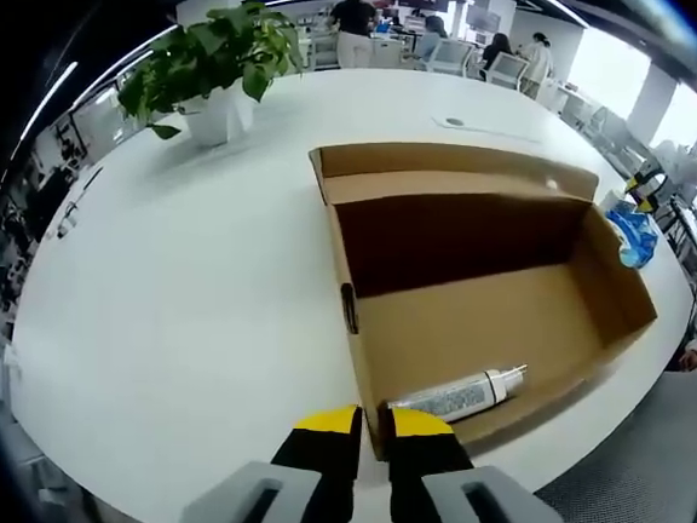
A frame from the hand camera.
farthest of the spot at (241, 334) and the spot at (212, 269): the spot at (212, 269)
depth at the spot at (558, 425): 14 cm
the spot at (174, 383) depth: 18 cm
